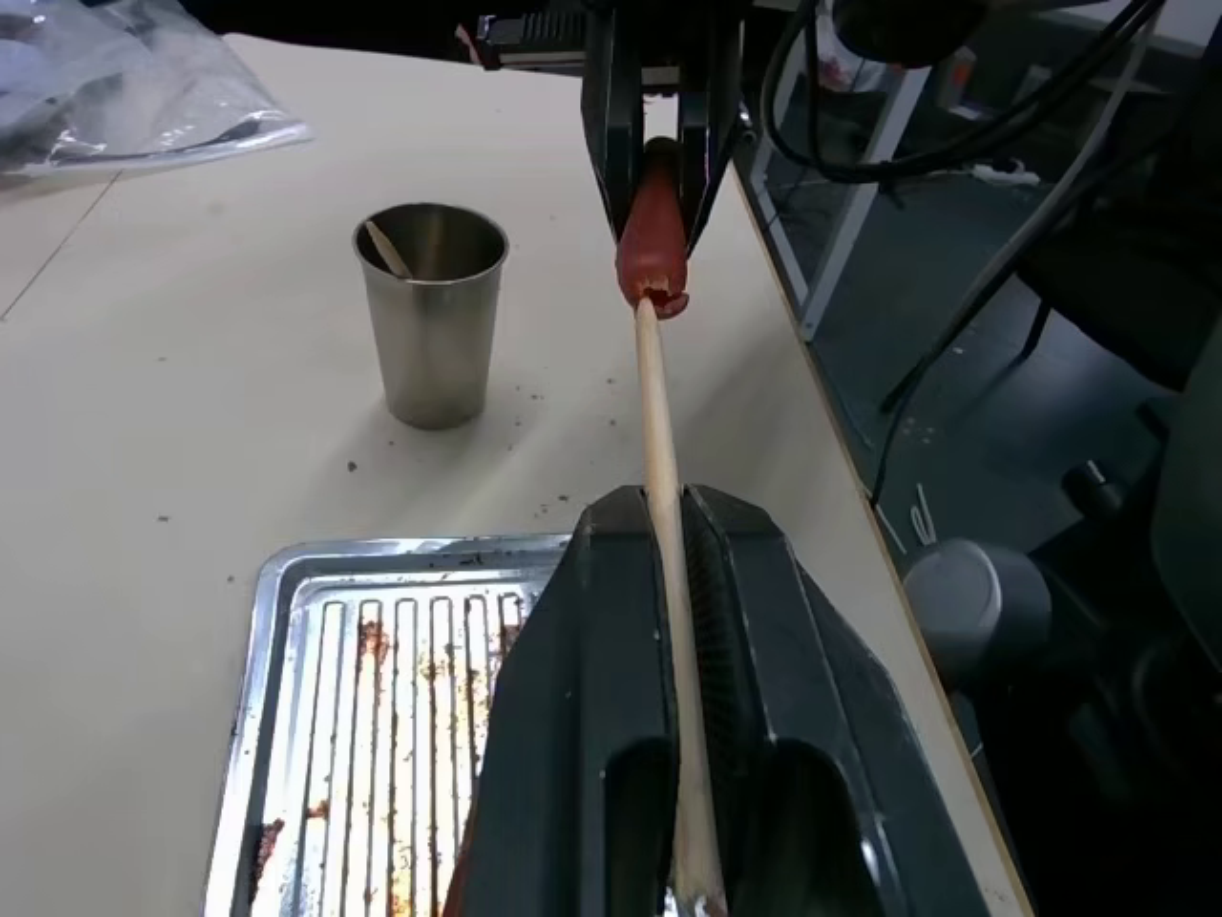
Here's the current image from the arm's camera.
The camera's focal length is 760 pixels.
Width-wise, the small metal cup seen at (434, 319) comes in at 4.8 centimetres.
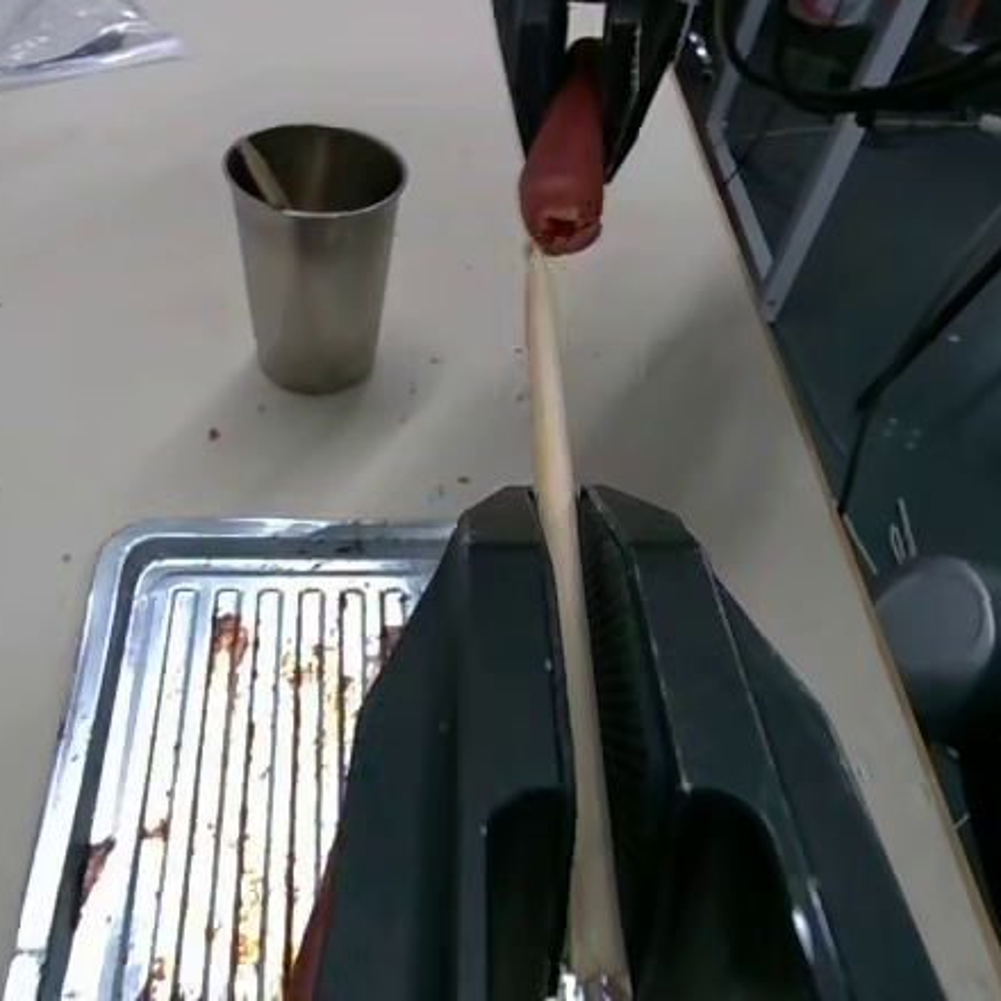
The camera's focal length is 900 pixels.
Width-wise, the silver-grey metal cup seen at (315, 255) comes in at 5.1 centimetres.
